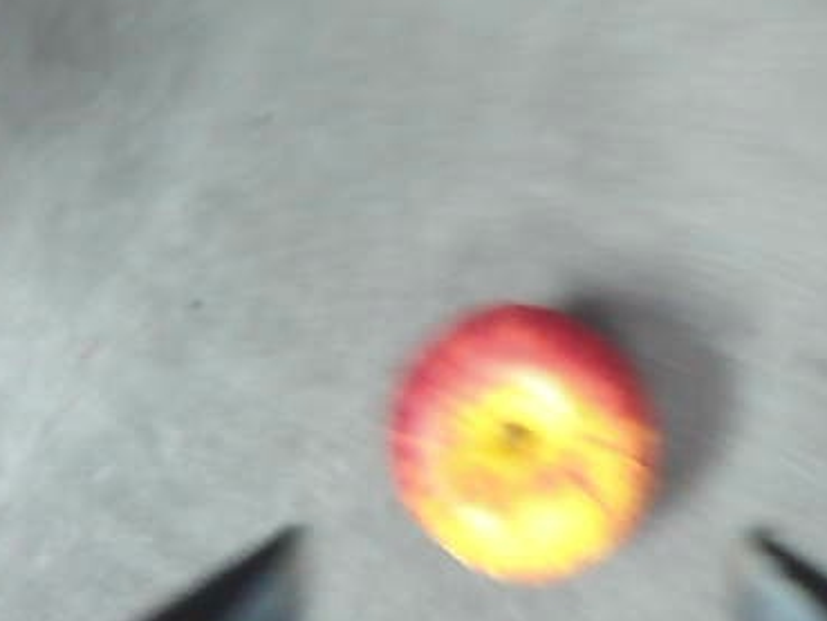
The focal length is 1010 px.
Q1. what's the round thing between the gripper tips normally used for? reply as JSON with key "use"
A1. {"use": "eating, it's a fruit"}

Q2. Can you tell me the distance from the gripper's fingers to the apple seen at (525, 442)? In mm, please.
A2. 142 mm.

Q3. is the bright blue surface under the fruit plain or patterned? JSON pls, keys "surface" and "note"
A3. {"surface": "mostly plain, with a few faint marks", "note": "it's grey, not bright blue"}

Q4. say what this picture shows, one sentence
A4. A slightly blurry view of a red and yellow apple on a grey surface, with two dark gripper tips at the bottom edge.

